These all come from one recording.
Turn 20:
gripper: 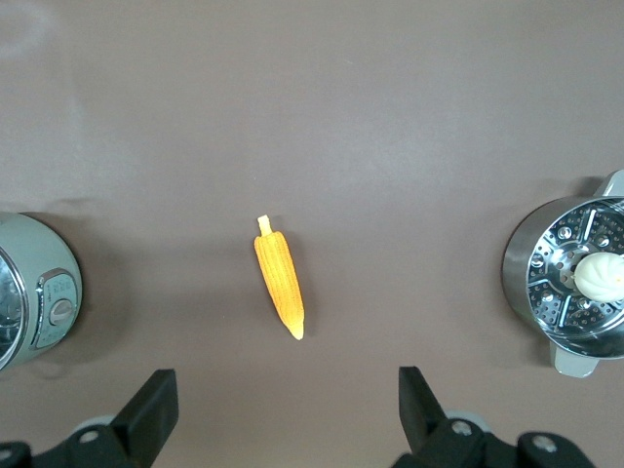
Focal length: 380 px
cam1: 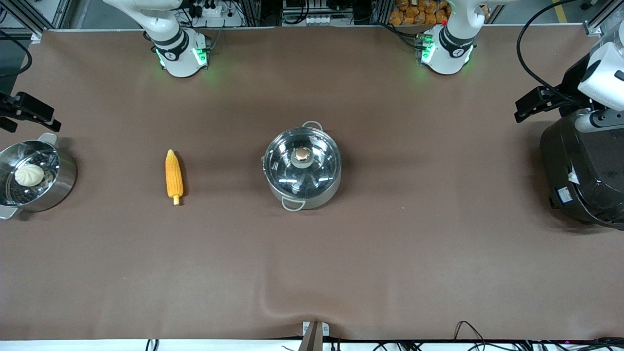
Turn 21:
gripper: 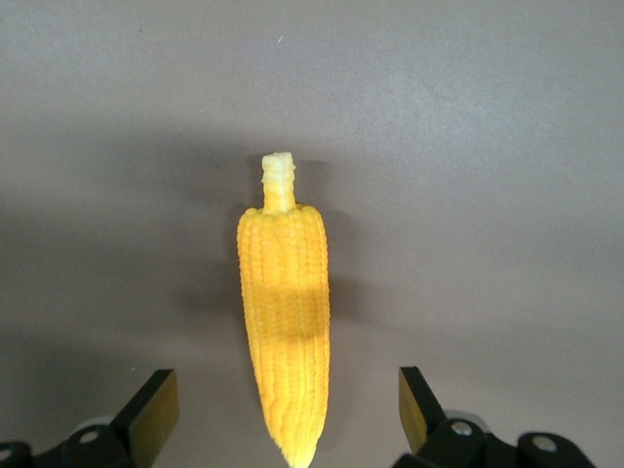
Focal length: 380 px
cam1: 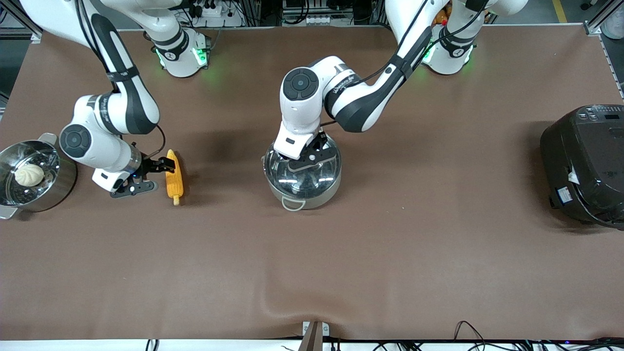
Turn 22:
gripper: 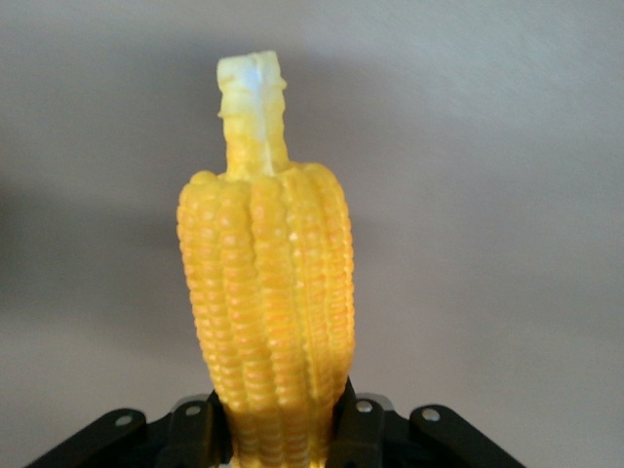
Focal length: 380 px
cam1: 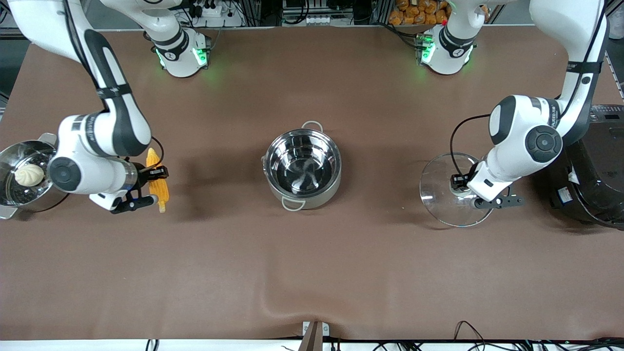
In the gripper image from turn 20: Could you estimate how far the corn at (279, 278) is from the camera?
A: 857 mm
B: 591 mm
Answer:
B
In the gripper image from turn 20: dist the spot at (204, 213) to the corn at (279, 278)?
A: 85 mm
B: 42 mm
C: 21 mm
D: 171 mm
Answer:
D
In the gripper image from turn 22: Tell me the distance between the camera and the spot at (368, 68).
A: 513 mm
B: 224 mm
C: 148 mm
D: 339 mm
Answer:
B
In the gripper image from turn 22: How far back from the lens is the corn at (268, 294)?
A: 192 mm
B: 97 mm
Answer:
B
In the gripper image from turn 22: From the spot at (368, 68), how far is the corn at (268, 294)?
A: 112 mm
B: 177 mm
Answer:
B
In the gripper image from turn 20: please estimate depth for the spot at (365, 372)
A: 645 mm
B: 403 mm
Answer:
A
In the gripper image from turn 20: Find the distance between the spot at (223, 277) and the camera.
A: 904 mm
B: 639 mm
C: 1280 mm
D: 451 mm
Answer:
B
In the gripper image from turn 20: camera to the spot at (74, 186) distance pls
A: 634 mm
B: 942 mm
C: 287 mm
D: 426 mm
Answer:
A
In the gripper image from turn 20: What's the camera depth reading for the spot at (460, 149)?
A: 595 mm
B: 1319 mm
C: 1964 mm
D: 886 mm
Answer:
A
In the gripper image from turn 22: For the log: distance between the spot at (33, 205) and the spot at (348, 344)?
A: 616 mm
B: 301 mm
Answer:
B
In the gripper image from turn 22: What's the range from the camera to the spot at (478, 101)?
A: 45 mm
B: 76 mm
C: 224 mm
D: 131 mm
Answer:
C
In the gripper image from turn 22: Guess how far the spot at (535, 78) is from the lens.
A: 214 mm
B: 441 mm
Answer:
A
